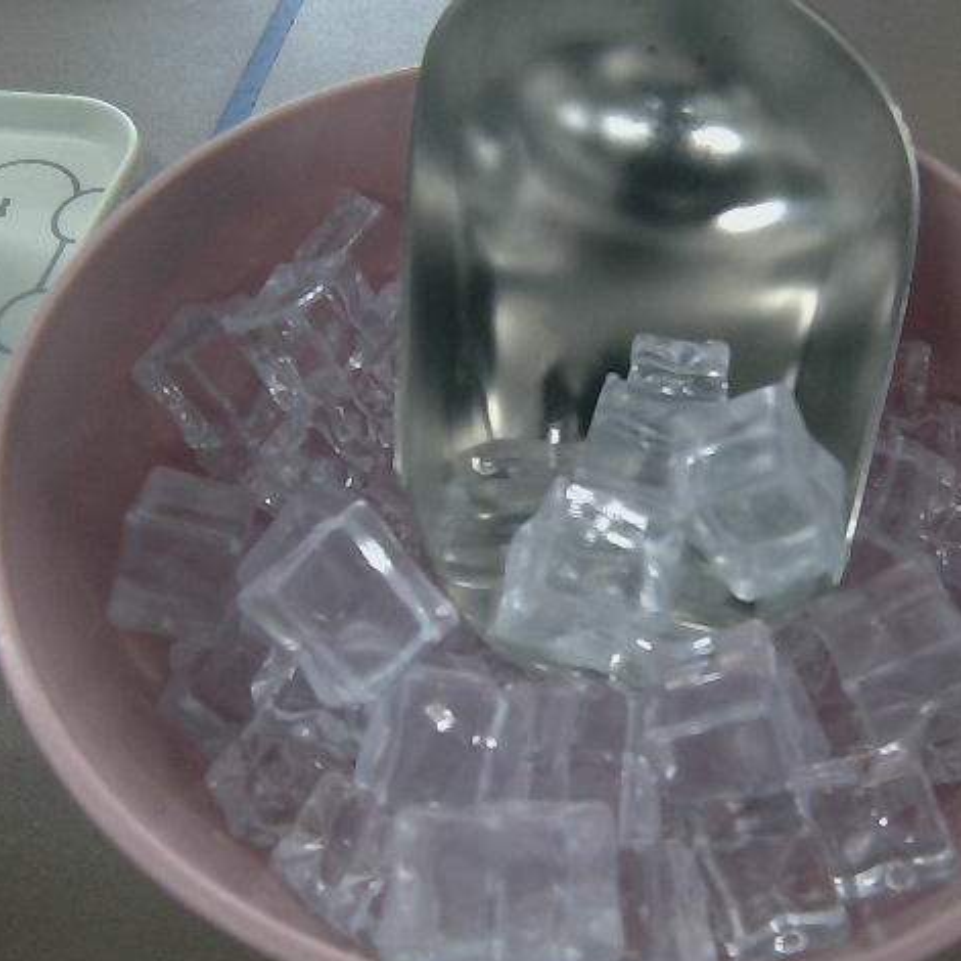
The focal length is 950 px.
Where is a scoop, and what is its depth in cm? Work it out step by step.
Pixel: (679, 168)
Endpoints: (406, 261), (911, 269)
Span in pixels = sqrt((911 - 406)^2 + (269 - 261)^2) = 505 px
Real span: about 10.4 cm
Distance = focal length * real span / span in pixels = 950 * 10.4 / 505 = 19.6 cm
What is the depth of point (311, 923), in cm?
11.7
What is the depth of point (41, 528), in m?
0.16
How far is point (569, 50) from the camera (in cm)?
19.9
